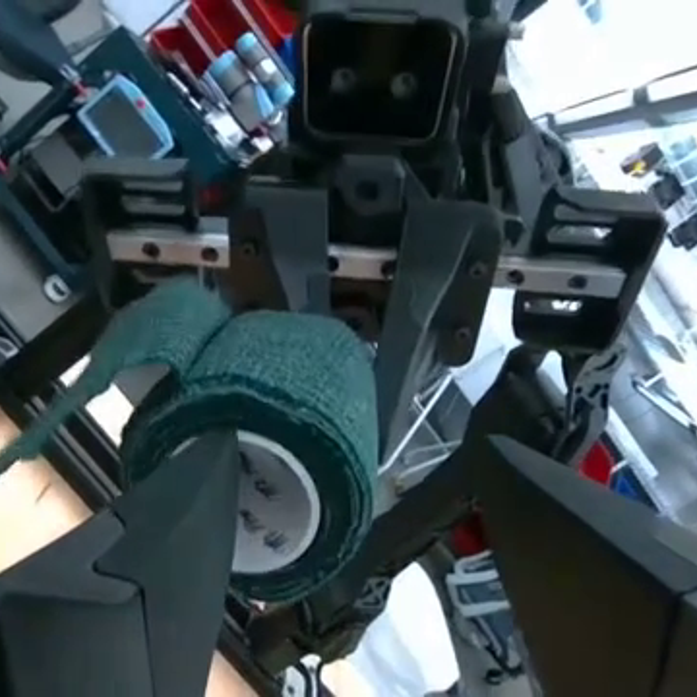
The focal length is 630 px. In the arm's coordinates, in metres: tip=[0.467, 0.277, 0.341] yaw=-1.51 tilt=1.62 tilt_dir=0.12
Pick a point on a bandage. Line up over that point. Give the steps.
Bandage: pixel (260, 436)
Spot straight below the gripper: (340, 475)
Gap right in the picture ≈ -0.015 m
Gap up in the picture ≈ -0.001 m
Picture right, in the arm's axes = (cos(yaw), sin(yaw)) = (cos(-1.51), sin(-1.51)) = (0.061, -0.998)
Picture up, in the arm's axes = (-sin(yaw), cos(yaw)) = (0.998, 0.061)
Move = gap right × picture right + gap up × picture up = -0.015 × (0.061, -0.998) + (-0.001) × (0.998, 0.061) = (-0.002, 0.015) m
Goal = tip + move = (0.467, 0.277) + (-0.002, 0.015) = (0.465, 0.292) m
Length of the move = √((-0.002)² + 0.015²) = 0.015 m
Already lined up (within 0.02 m)? 0.015 < 0.02, so yes
